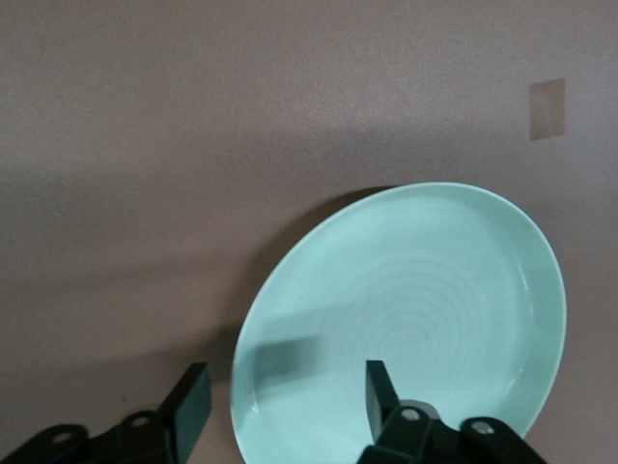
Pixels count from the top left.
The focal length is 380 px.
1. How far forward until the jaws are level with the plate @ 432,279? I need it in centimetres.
3.2 centimetres.
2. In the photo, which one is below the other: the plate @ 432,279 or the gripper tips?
The gripper tips.
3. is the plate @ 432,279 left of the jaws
No.
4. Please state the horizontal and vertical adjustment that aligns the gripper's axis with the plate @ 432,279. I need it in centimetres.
7.2 centimetres right and 3.7 centimetres up.
